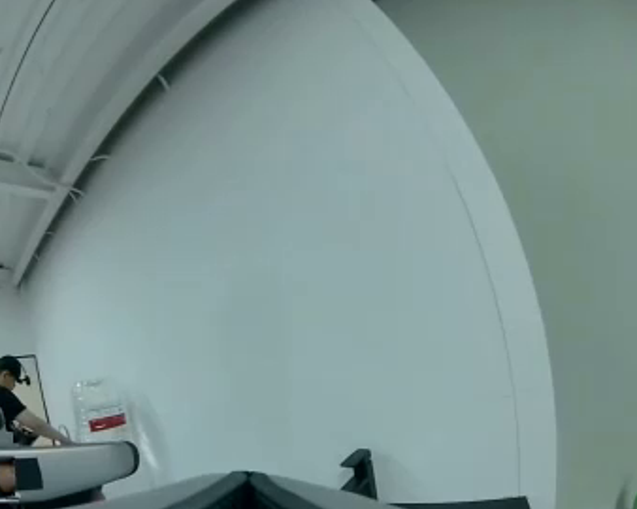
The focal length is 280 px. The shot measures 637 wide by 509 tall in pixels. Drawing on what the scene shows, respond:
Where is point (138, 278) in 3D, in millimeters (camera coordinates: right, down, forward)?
(-919, 82, 1296)

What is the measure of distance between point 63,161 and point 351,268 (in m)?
2.38

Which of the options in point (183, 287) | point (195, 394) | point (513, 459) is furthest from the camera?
point (183, 287)

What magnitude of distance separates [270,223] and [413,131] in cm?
51.8

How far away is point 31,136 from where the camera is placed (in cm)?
140.8

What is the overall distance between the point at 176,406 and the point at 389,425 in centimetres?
93.1

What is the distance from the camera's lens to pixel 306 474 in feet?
2.40

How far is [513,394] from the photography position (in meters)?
0.58

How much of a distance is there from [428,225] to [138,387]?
148.3 cm

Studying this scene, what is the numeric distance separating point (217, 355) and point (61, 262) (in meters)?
2.13

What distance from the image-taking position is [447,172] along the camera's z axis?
76.6cm

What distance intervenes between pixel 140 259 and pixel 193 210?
0.45 meters

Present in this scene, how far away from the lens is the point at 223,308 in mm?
1002

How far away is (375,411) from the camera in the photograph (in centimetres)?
70.4

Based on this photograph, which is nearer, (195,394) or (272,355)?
(272,355)

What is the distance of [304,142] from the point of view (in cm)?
97.7

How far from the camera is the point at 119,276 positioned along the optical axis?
1390 mm

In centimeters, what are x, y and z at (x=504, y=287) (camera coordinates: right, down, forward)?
(44.7, 5.7, 65.3)

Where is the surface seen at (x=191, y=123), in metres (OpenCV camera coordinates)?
(-0.572, -0.654, 1.288)

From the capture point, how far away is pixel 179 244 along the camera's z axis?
1.18 m

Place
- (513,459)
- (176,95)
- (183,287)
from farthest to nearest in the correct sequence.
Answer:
(176,95)
(183,287)
(513,459)

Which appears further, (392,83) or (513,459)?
(392,83)
